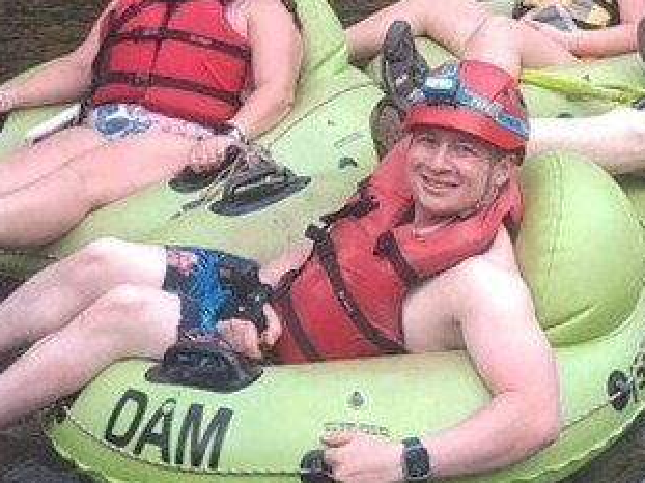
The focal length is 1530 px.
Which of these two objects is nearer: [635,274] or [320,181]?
[635,274]

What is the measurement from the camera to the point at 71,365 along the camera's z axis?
4.10 meters

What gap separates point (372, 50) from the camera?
615 cm

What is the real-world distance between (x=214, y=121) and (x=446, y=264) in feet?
5.80

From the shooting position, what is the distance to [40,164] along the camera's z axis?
5.25 meters

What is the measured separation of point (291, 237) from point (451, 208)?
1.04 metres

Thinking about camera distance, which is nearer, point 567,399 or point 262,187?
point 567,399

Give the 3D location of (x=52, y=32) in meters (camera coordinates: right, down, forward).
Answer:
(-1.35, -1.06, 7.90)

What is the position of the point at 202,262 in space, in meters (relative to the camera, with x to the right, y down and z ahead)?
(-0.32, 0.05, 4.27)

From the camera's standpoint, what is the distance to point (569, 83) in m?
5.25

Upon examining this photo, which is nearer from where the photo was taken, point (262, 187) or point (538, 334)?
point (538, 334)

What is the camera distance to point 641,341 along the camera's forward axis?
13.9 ft

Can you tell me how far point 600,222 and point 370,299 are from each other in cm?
65

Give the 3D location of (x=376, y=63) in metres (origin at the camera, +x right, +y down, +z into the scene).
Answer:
(0.21, -0.71, 6.12)

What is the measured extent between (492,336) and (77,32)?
465cm

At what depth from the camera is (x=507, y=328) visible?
12.4ft

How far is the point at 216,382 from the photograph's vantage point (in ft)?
13.0

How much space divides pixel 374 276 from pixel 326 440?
0.47m

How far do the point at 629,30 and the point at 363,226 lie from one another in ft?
7.86

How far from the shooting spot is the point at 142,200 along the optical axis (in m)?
5.06

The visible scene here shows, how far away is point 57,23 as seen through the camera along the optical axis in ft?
26.3
